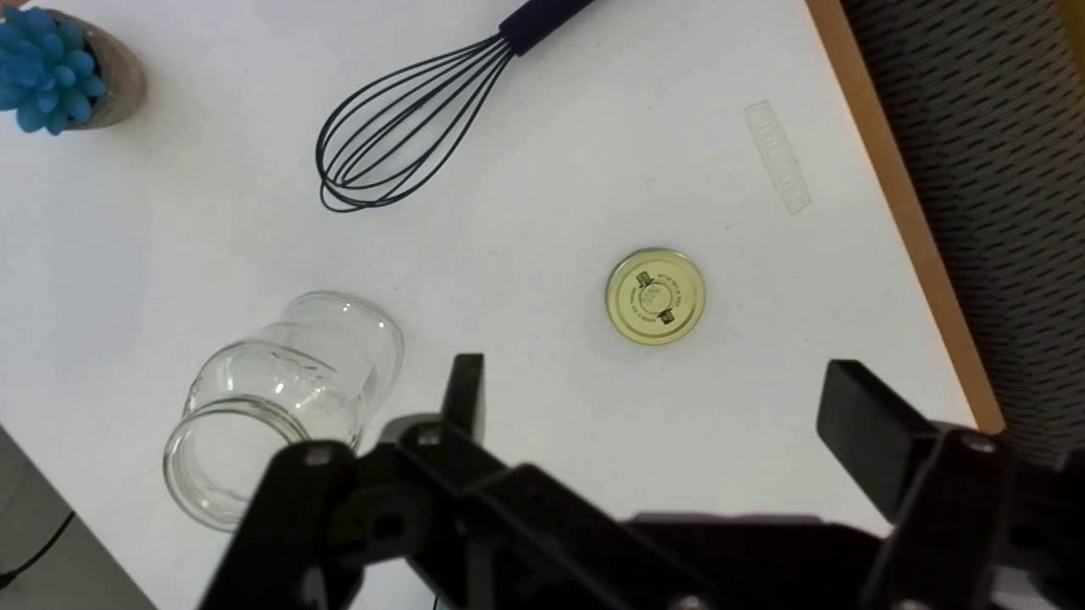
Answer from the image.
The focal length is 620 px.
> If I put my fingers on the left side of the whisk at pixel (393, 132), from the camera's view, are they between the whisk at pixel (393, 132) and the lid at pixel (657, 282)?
No
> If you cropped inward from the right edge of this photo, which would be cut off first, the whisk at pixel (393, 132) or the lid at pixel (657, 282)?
The lid
